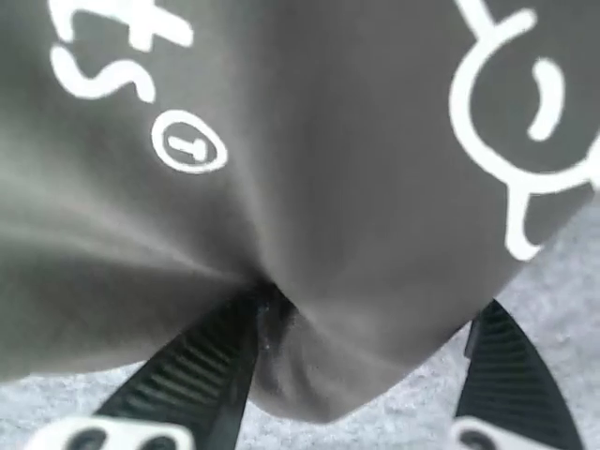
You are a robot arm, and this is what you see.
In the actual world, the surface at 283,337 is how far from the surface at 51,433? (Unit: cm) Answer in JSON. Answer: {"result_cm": 6.7}
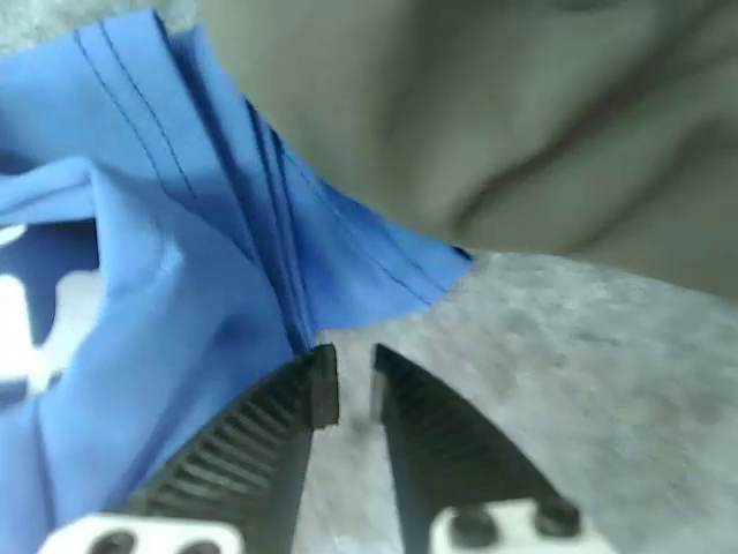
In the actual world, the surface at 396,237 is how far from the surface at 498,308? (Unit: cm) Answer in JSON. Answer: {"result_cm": 4.1}
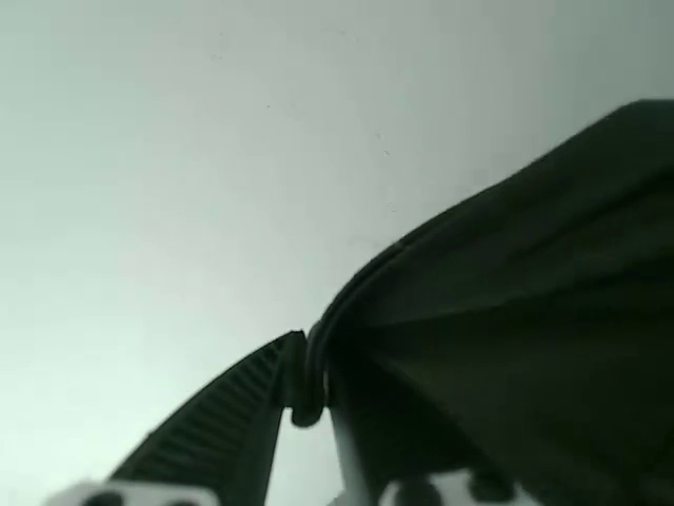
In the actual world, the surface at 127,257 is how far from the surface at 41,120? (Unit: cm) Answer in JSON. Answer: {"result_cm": 9.6}
